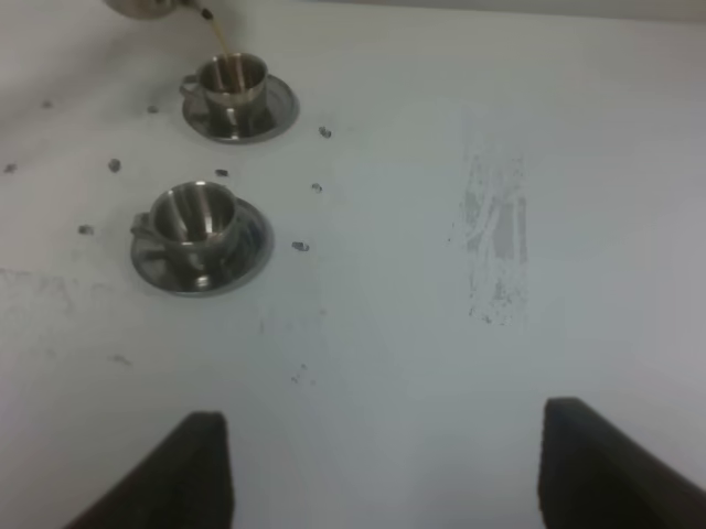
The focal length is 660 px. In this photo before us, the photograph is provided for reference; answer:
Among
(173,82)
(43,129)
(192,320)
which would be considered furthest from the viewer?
(173,82)

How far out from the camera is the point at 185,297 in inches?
17.73

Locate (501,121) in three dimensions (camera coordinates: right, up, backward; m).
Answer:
(0.129, 0.126, -0.571)

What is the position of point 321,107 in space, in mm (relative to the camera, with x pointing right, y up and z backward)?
(-26, 143, -587)

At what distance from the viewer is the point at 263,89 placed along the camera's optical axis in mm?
549

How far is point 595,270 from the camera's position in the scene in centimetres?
46.2

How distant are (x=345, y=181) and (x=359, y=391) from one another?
0.620 feet

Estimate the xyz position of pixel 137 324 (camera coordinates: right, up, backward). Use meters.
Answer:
(-0.140, -0.036, -0.436)

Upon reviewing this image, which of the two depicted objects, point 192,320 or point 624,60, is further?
point 624,60

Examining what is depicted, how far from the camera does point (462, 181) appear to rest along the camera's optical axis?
0.523 meters

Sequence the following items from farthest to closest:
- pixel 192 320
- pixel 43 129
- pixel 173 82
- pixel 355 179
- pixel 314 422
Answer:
pixel 173 82, pixel 43 129, pixel 355 179, pixel 192 320, pixel 314 422

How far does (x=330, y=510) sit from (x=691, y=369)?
236mm

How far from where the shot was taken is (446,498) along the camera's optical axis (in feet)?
1.183

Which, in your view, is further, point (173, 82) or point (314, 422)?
point (173, 82)

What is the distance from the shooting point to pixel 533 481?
367 millimetres

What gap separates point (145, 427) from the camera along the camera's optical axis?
38.9cm

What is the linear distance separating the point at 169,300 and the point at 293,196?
0.127 metres

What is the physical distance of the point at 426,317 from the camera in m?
0.437

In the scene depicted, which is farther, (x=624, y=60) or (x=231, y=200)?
(x=624, y=60)

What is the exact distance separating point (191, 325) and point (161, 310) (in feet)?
0.083

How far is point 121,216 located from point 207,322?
125 mm

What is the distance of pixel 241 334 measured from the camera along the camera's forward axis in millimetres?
430

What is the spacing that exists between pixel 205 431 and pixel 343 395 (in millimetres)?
300
